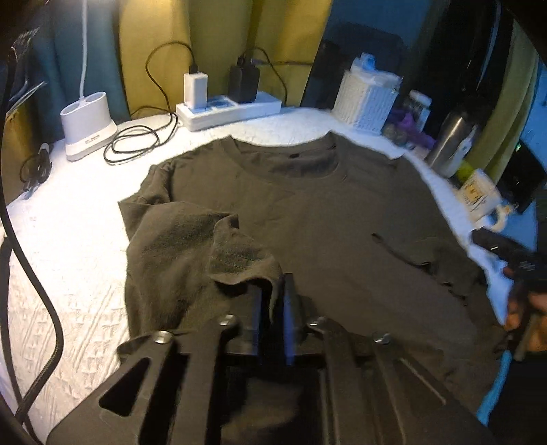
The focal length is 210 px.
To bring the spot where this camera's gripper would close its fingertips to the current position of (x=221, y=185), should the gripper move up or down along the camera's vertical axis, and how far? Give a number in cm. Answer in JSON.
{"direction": "up", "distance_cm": 7.8}

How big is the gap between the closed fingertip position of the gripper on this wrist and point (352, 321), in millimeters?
85

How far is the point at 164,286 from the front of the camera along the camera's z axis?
0.126 m

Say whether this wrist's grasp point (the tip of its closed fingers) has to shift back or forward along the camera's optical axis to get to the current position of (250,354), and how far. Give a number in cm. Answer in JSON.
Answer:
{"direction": "back", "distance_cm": 7.0}

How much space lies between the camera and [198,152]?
242 mm

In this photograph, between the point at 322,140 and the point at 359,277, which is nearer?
the point at 359,277

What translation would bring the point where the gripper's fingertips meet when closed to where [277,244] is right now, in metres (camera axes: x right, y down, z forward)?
(0.005, -0.018, 0.057)

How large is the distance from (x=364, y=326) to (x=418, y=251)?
0.120 metres

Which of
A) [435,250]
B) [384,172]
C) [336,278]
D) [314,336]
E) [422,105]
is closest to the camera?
[314,336]

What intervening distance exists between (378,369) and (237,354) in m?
0.047

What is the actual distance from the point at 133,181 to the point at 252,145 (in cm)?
16.3

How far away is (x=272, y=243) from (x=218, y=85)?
1.037 feet

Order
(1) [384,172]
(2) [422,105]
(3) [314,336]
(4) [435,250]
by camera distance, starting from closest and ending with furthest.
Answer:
(3) [314,336], (4) [435,250], (1) [384,172], (2) [422,105]

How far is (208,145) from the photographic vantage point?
0.249 metres

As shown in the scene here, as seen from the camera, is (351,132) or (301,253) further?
(351,132)

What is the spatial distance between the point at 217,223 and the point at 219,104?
25.6 cm

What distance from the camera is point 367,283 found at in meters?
0.179

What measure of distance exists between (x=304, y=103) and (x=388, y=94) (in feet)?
0.622

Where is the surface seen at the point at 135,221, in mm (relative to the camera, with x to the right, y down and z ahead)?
(-119, -4, 155)

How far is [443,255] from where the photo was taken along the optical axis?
208mm

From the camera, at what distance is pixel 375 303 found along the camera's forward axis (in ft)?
0.549

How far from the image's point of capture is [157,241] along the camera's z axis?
140 millimetres

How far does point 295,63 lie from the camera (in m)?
0.308

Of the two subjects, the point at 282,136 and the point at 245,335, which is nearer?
the point at 245,335

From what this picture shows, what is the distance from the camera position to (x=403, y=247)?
0.208m

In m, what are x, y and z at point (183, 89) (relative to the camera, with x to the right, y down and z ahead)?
(-0.153, -0.235, 0.282)

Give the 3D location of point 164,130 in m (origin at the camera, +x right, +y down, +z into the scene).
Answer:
(-0.171, -0.151, 0.277)
